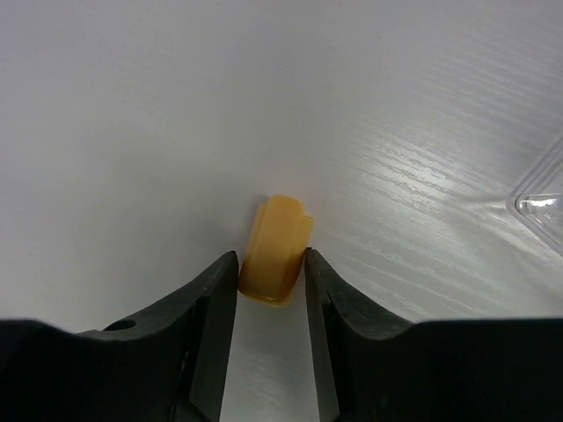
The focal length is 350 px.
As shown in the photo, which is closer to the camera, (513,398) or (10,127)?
(513,398)

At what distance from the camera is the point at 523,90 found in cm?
14.1

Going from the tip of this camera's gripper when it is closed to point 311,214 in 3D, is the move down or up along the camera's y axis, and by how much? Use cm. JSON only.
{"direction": "up", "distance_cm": 1.9}

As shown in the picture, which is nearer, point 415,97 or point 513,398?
point 513,398

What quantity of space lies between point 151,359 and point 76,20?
169 mm

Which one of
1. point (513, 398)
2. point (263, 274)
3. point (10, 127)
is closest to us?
point (513, 398)

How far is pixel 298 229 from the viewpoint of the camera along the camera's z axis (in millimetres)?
142

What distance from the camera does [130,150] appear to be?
0.156 m

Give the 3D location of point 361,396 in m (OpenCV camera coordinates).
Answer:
(0.013, 0.030, 0.058)

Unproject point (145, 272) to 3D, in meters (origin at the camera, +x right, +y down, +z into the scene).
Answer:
(-0.062, 0.027, 0.157)

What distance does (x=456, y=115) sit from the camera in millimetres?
144

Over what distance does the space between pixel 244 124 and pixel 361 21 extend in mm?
66

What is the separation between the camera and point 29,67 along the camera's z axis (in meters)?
0.160

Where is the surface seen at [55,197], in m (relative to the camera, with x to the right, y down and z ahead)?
(-0.106, -0.008, 0.160)

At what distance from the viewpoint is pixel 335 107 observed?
14.8 centimetres

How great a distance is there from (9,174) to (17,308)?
0.063 metres

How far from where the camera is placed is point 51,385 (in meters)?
0.037

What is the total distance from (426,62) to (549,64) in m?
0.049

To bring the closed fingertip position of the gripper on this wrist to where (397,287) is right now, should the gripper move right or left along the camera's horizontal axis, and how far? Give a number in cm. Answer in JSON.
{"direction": "right", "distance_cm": 5.4}

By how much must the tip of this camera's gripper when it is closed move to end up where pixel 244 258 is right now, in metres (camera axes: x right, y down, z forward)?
(-0.012, 0.000, 0.004)

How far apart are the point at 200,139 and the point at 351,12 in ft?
0.277

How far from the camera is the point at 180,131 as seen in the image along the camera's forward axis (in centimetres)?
15.4

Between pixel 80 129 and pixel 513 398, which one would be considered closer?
pixel 513 398

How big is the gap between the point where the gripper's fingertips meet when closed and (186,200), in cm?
4.6

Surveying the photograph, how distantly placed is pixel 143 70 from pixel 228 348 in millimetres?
125

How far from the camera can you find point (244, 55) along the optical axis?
0.151 m

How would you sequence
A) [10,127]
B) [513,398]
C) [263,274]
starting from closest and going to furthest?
1. [513,398]
2. [263,274]
3. [10,127]
